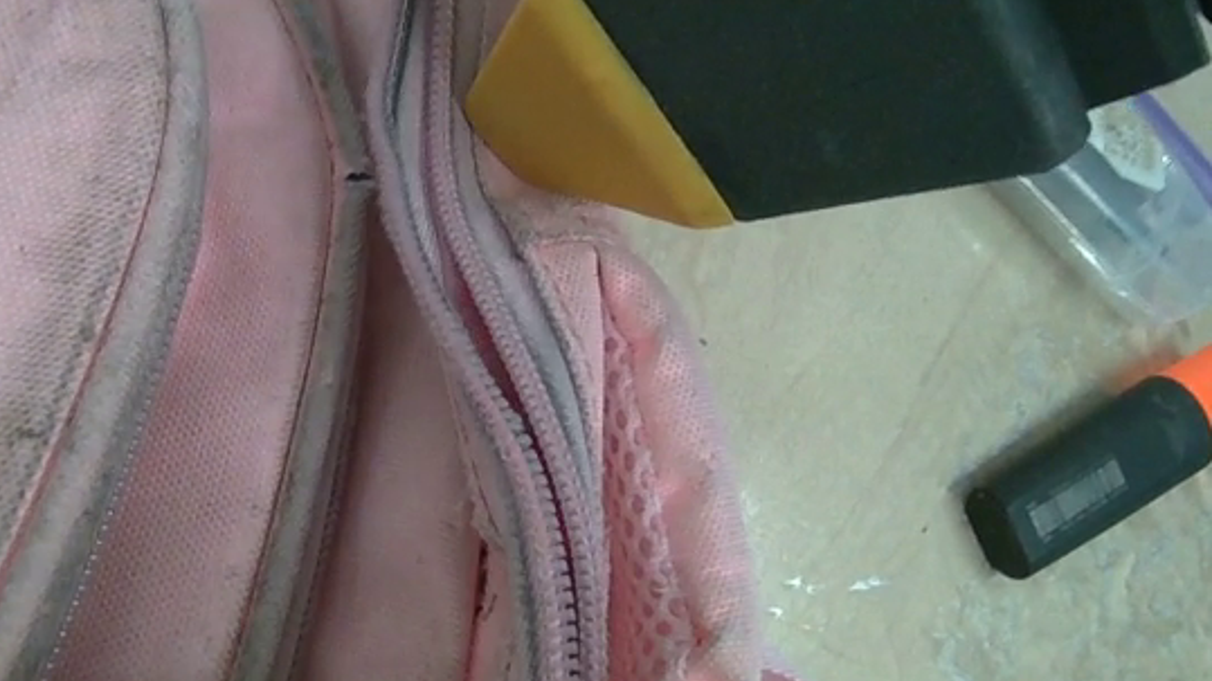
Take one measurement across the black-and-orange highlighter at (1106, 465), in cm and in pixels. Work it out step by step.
Actual size ≈ 2.6 cm
Edges: (1077, 419), (1134, 511)
Apparent size = √((1134 − 1077)² + (511 − 419)²) = 108 px
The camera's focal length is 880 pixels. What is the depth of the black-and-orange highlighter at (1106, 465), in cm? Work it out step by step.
Depth = focal length × actual size ÷ apparent size = 880 × 2.6 ÷ 108 = 21.2 cm
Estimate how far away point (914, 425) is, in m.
0.212
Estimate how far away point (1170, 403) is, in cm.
22.4
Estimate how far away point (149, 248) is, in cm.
9.7
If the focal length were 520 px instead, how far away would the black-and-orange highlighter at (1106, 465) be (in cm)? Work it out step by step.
Depth = focal length × actual size ÷ apparent size = 520 × 2.6 ÷ 108 = 12.5 cm
